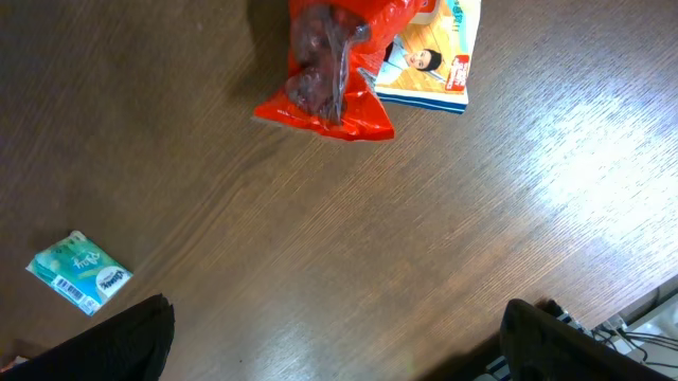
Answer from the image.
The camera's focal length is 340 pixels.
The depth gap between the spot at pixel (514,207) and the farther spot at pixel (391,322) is 55 mm.
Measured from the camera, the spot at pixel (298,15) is 229 mm away.
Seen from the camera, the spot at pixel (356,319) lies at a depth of 384 mm.
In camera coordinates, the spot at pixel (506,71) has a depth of 288 mm.
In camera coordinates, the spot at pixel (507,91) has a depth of 293 mm.
